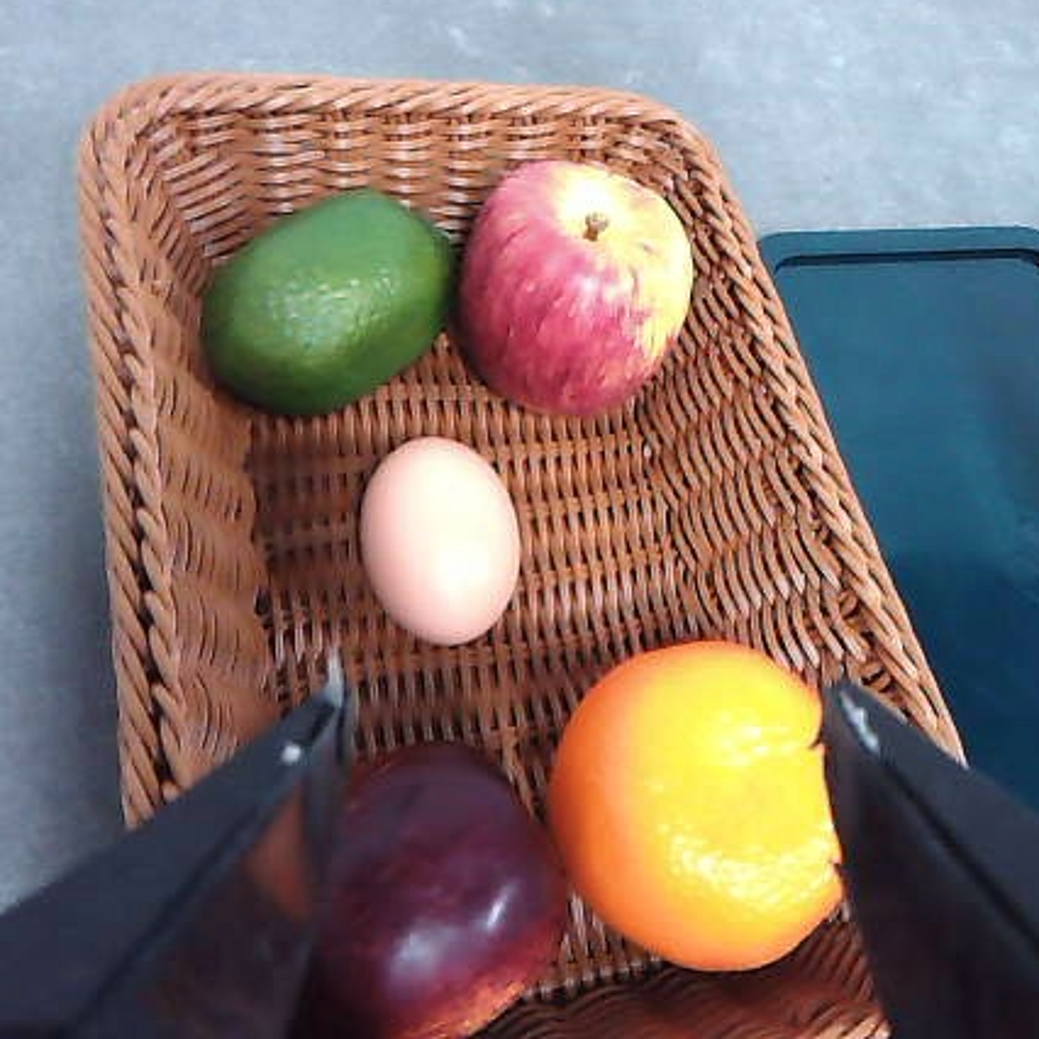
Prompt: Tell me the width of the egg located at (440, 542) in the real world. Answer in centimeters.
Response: Somewhere near 4.3 cm.

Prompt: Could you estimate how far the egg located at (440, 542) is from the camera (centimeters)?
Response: Looks like 29.5 cm.

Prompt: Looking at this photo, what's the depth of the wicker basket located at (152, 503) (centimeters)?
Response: Roughly 26.1 cm from the viewpoint.

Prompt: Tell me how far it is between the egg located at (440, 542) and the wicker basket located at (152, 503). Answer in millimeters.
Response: ~72 mm

